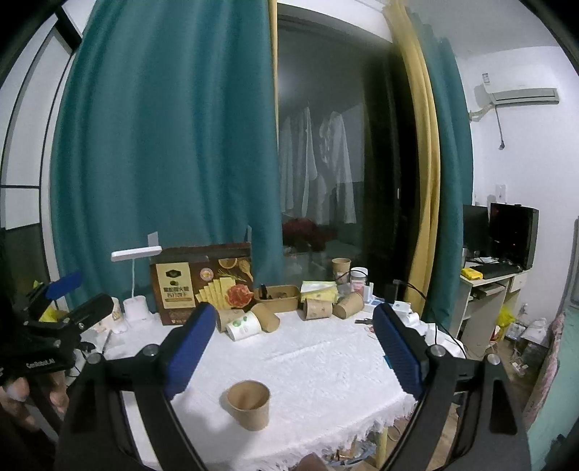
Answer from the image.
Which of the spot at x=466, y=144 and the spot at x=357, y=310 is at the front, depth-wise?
the spot at x=357, y=310
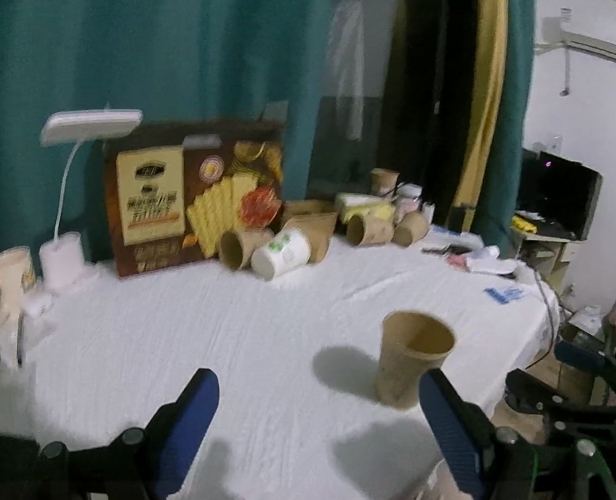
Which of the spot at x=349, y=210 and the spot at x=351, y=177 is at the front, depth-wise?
the spot at x=349, y=210
